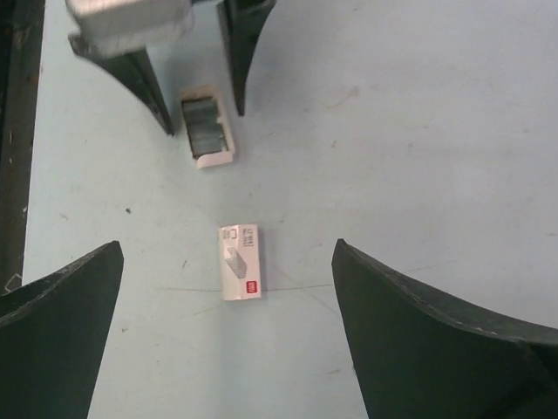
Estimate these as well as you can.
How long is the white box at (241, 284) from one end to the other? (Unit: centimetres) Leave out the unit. 5.3
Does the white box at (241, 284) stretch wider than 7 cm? No
